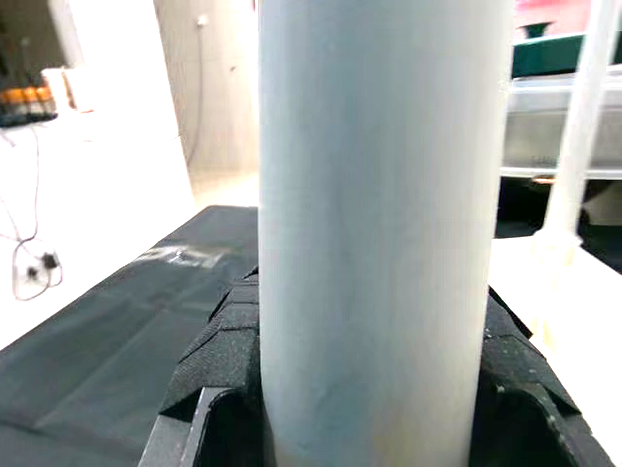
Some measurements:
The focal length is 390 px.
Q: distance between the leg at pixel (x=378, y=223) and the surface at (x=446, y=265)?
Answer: It comes to 1.2 cm.
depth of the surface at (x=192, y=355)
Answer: Depth: 6.5 cm.
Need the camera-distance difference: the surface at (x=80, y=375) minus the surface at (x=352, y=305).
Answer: 40.1 cm more distance.
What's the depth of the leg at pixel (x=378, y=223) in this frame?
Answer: I'd estimate 5.2 cm.
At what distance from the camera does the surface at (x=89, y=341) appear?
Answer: 51.1 cm from the camera.
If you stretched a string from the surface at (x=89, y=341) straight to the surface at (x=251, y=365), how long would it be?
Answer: They're about 54.2 cm apart.
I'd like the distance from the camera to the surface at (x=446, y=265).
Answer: Maybe 5.4 cm.
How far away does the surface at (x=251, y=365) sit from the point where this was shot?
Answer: It's roughly 6.4 cm from the lens.
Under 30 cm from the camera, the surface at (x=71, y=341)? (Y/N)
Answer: N.
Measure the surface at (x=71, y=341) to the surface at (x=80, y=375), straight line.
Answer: Roughly 7.7 cm.
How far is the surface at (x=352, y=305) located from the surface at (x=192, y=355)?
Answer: Estimated: 3.0 cm.
